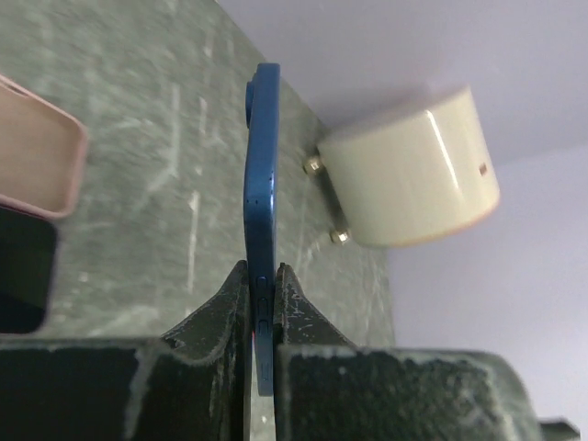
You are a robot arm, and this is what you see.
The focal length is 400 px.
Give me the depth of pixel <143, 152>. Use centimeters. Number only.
33.7
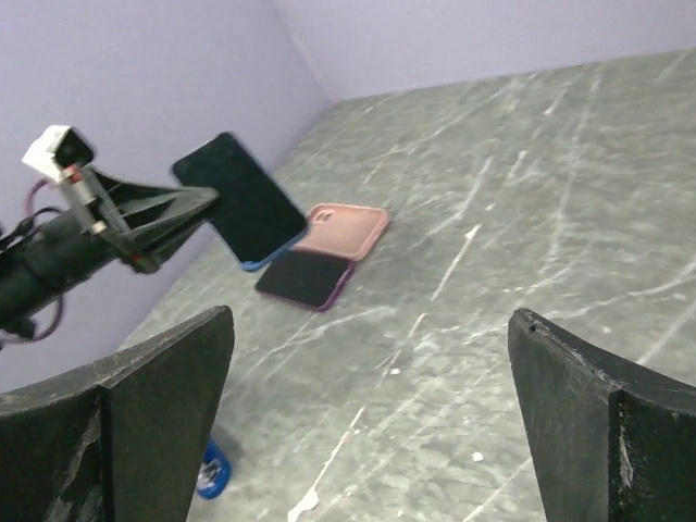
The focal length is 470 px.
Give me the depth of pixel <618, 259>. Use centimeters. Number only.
36.1
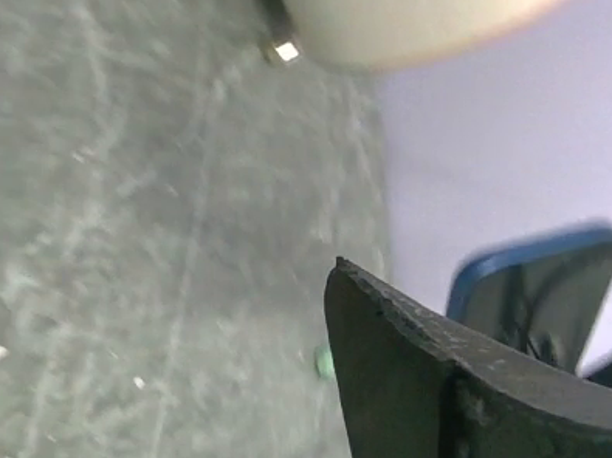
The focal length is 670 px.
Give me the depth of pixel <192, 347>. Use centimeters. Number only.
46.5
